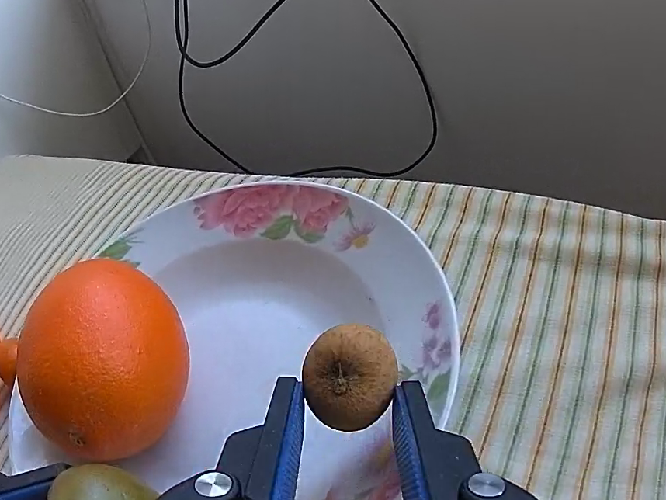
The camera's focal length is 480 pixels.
Question: Give your best guess for how wide the brown fruit at x=349, y=373 is.
Answer: About 2.3 centimeters

Question: how far away is the white flowered plate at x=259, y=268 from the brown fruit at x=349, y=373
Answer: About 10.5 centimeters

